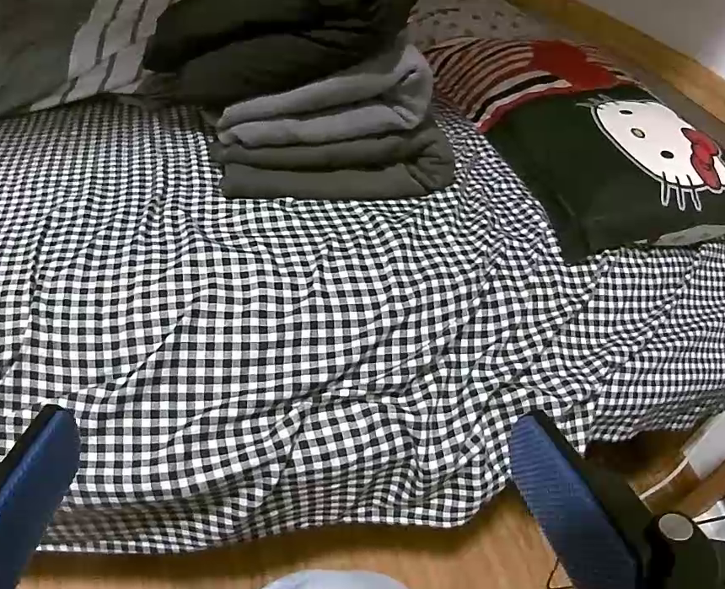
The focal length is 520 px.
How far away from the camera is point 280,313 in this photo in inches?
18.74

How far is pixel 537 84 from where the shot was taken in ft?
2.705

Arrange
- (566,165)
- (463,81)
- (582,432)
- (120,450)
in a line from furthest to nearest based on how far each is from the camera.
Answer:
(463,81) → (566,165) → (582,432) → (120,450)

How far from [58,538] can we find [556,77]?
1011 mm

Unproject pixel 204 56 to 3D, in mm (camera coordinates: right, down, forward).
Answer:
(-176, -273, 530)

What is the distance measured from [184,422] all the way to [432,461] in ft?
0.747

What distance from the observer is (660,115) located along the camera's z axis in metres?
0.717

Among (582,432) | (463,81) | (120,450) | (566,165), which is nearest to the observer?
(120,450)

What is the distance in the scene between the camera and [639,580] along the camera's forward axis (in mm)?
68

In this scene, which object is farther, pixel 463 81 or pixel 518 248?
pixel 463 81

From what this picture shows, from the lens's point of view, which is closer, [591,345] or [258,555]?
[591,345]

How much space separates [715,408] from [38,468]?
881mm

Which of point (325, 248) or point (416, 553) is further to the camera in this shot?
point (416, 553)

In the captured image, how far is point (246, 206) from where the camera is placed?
1.897ft

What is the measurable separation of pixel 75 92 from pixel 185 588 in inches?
31.39

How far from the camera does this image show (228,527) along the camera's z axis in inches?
17.96

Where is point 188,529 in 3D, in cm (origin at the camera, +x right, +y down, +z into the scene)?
(-16.8, 23.8, 46.2)

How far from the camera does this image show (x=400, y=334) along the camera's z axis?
50.4cm

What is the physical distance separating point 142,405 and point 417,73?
445mm

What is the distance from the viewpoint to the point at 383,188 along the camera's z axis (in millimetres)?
618

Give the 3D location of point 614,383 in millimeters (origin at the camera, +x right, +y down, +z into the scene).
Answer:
(293, 103, 544)

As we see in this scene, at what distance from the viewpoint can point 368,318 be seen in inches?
19.63

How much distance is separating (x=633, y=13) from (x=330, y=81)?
2.671 feet
